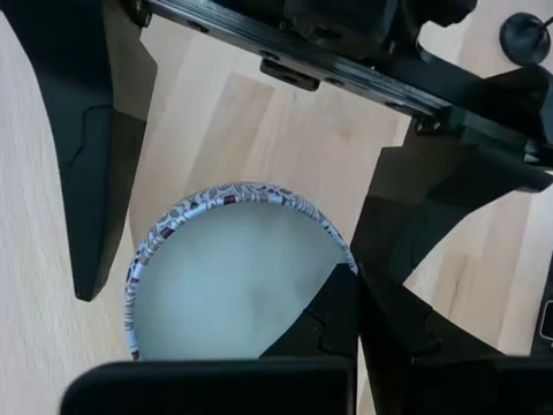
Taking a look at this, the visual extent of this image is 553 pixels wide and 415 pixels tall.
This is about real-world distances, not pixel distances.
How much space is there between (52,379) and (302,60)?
21.1 centimetres

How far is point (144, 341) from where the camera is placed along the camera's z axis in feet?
0.331

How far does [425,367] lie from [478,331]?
0.409m

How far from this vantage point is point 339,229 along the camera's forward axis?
386mm

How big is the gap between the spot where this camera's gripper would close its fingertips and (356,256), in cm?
2.3

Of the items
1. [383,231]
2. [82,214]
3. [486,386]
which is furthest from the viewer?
[383,231]

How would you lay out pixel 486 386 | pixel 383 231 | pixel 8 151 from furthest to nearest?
pixel 8 151 → pixel 383 231 → pixel 486 386

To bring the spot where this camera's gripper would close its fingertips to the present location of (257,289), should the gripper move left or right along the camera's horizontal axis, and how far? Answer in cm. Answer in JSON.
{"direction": "left", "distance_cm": 2.7}

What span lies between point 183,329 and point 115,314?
0.436 ft

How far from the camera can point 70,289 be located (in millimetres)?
216

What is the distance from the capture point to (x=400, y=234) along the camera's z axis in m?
0.109

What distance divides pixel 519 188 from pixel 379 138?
1.024 ft

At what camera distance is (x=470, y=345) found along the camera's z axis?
2.25 inches

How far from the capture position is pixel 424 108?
0.374 ft

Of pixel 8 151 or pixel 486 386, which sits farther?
pixel 8 151

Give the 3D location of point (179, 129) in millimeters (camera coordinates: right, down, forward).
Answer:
(-95, -77, 380)

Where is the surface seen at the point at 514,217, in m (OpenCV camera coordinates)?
(0.279, 0.011, 0.408)

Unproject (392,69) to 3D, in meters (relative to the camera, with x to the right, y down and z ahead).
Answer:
(0.034, -0.041, 0.107)

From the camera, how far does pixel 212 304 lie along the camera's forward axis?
106mm

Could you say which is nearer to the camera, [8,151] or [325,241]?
[325,241]

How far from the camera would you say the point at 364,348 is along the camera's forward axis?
8.8 centimetres

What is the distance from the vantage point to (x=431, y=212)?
0.354ft

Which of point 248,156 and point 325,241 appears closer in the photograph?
point 325,241

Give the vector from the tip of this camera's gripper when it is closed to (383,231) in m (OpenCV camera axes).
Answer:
(0.013, -0.012, 0.013)

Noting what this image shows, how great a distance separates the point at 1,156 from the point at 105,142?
0.557ft

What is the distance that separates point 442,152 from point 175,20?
85 millimetres

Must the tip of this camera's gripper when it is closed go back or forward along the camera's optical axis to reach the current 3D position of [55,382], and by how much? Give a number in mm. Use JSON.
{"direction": "forward", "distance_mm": 103}
